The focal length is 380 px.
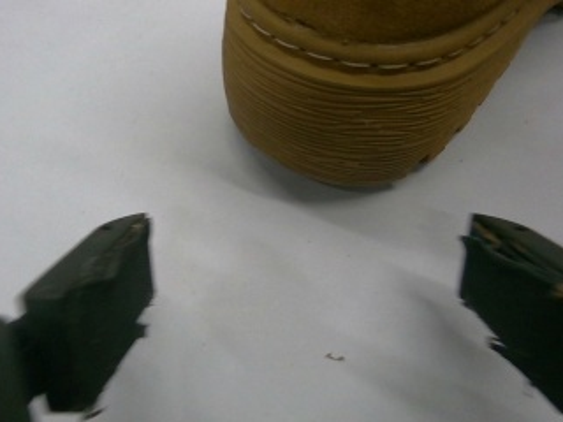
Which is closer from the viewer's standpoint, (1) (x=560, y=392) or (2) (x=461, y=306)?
(1) (x=560, y=392)

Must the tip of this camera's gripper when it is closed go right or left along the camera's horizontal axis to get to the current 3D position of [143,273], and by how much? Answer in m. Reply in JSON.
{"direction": "left", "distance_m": 0.036}

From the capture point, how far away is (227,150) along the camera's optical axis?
0.146 meters

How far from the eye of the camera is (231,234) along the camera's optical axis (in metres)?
0.128

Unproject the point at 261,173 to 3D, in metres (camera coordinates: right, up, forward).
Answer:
(-0.007, 0.014, 0.140)

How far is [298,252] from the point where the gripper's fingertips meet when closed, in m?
0.013

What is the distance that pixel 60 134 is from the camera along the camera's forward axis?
15.6cm

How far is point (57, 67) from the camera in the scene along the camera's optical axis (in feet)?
0.583

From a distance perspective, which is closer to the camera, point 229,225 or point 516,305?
point 516,305

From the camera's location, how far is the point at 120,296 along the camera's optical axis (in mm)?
73

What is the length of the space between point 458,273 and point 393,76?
63 millimetres

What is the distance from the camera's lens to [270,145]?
124mm

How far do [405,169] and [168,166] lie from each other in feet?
0.281

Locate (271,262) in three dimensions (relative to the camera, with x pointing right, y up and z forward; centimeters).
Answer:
(-0.3, -1.7, 12.3)

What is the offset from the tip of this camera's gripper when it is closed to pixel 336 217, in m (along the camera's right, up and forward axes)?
(0.013, 0.004, 0.017)

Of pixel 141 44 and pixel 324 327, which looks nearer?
pixel 324 327

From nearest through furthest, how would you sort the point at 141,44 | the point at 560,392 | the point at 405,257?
the point at 560,392 → the point at 405,257 → the point at 141,44

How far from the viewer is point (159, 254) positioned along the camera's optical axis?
0.127 meters

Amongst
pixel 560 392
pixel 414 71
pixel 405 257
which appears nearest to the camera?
pixel 560 392

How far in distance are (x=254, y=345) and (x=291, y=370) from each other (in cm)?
1.3

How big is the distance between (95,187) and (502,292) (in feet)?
0.437

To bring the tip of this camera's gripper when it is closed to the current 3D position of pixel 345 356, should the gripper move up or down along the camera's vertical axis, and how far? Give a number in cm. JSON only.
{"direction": "down", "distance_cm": 3.4}

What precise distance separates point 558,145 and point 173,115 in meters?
0.147

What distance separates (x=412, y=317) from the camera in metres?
0.112

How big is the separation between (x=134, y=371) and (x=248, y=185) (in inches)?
2.75

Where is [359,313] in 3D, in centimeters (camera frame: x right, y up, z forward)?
(2.3, -3.0, 11.3)

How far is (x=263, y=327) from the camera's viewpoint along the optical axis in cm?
11.3
